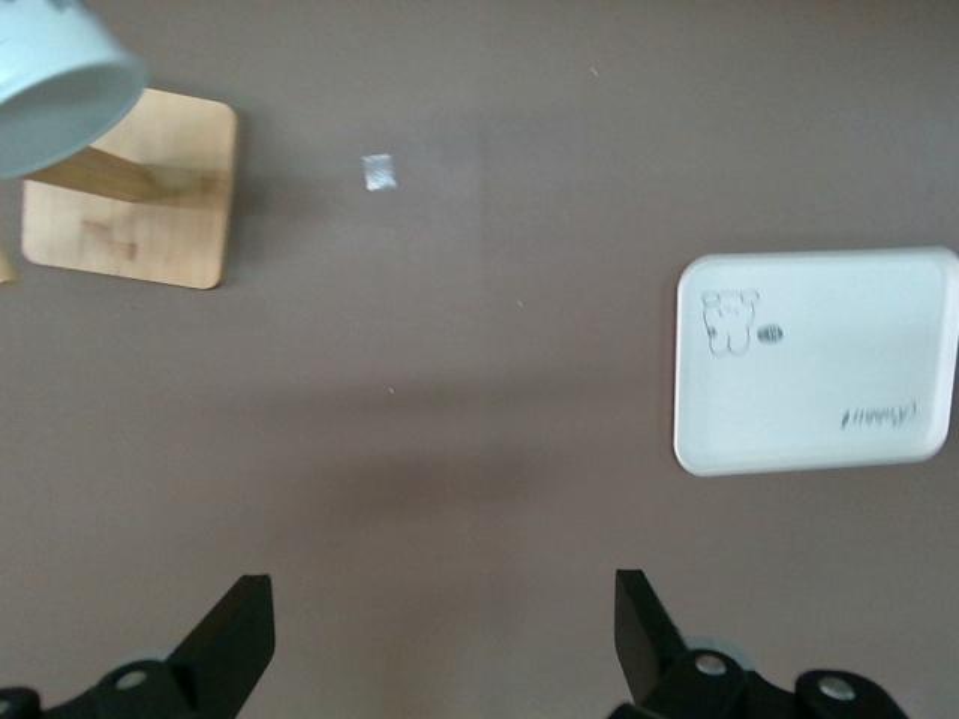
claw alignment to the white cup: 20.0 cm to the left and 19.4 cm up
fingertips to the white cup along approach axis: 14.6 cm
